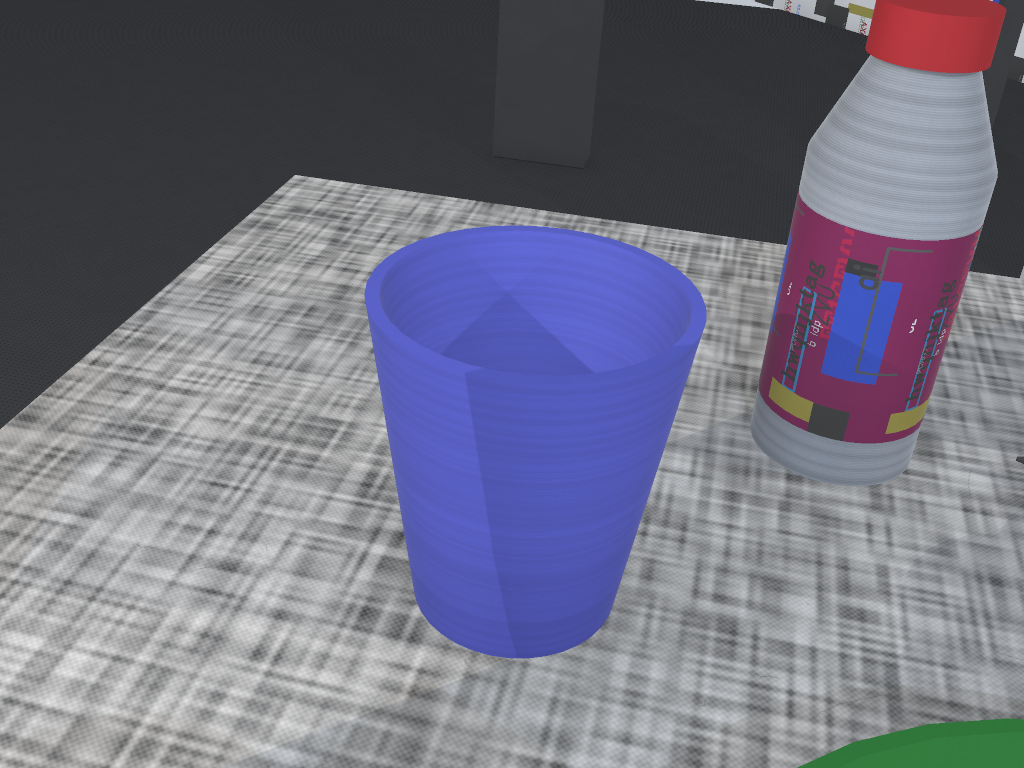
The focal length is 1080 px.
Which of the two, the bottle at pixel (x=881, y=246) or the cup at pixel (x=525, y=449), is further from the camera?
the bottle
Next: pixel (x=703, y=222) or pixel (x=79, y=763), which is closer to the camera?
pixel (x=79, y=763)
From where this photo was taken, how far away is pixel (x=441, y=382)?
20.1 cm
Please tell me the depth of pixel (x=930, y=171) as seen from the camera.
26.2 cm
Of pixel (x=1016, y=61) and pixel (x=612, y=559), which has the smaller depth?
pixel (x=612, y=559)
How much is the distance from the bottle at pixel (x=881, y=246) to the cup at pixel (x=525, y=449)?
12.2 cm
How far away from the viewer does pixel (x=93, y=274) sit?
198.9 cm
